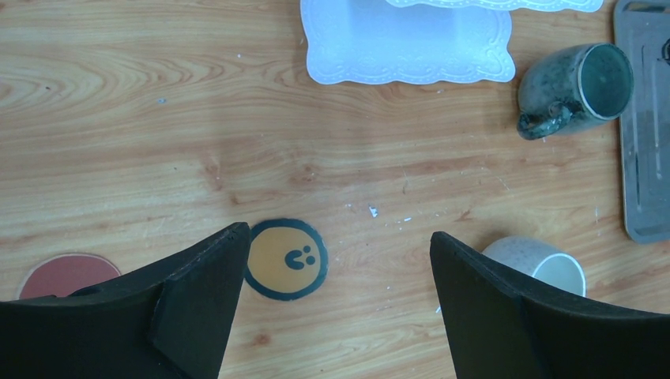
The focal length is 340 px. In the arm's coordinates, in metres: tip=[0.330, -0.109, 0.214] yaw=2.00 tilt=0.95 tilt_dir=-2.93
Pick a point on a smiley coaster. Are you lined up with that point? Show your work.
Smiley coaster: at (287, 272)
Where the gripper would land if lowered straight down: (283, 218)
Error right in the image ≈ 0.005 m
Error up in the image ≈ -0.054 m
Image right, in the arm's axes = (cos(yaw), sin(yaw)) = (cos(2.00), sin(2.00)) = (-0.416, 0.909)
Image up, in the arm's axes = (-sin(yaw), cos(yaw)) = (-0.909, -0.416)
Move = error right · image right + error up · image up = 0.005 · (-0.416, 0.909) + (-0.054) · (-0.909, -0.416) = (0.047, 0.027) m
New position = tip + move = (0.330, -0.109) + (0.047, 0.027) = (0.377, -0.082) m
Distance to move = √(0.047² + 0.027²) = 0.054 m
Lined up (within 0.02 m)? 0.054 ≥ 0.02, so no
